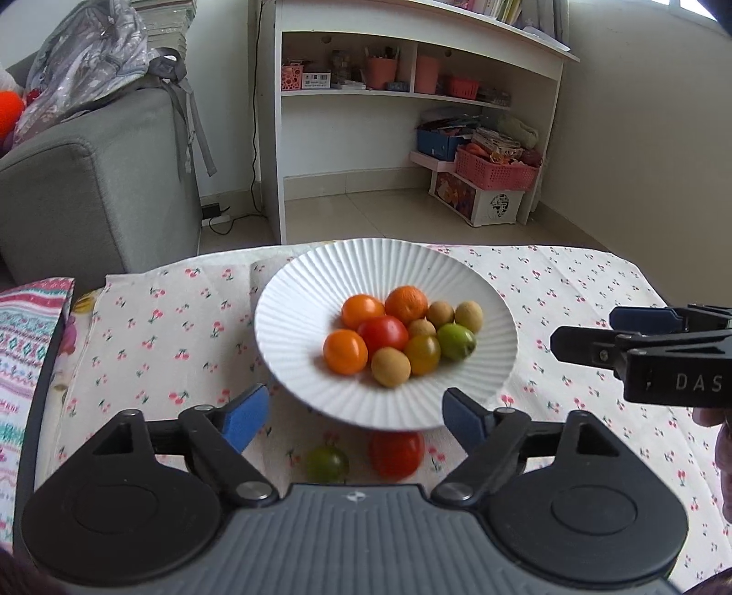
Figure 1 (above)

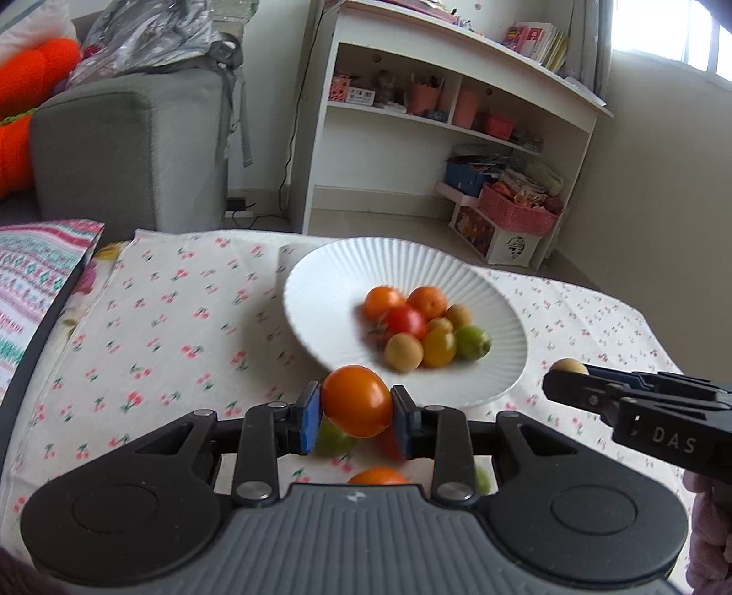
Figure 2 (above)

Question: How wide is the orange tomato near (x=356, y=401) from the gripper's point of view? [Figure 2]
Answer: 33 millimeters

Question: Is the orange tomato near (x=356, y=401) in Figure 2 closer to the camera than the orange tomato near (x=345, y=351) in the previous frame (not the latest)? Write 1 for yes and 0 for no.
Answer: 1

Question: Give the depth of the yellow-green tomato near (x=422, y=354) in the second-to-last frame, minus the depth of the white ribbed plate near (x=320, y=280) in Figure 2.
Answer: -49 millimeters

